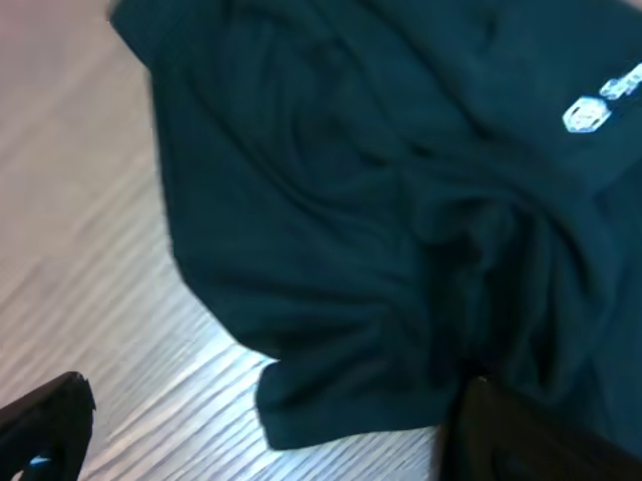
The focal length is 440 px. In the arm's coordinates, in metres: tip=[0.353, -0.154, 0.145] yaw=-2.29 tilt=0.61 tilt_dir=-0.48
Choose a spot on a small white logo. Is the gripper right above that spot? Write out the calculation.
Small white logo: at (621, 87)
Going straight down, the gripper lands at: (322, 344)
Error right in the picture ≈ 0.155 m
Error up in the picture ≈ 0.132 m
Picture right, in the arm's axes = (cos(yaw), sin(yaw)) = (cos(-2.29), sin(-2.29)) = (-0.659, -0.752)
Picture up, in the arm's axes = (-sin(yaw), cos(yaw)) = (0.752, -0.659)
Move = error right × picture right + error up × picture up = 0.155 × (-0.659, -0.752) + 0.132 × (0.752, -0.659) = (-0.003, -0.204) m
Goal = tip + move = (0.353, -0.154) + (-0.003, -0.204) = (0.350, -0.358) m
Distance to move = √((-0.003)² + (-0.204)²) = 0.204 m
Lined up (within 0.02 m)? 0.204 ≥ 0.02, so no
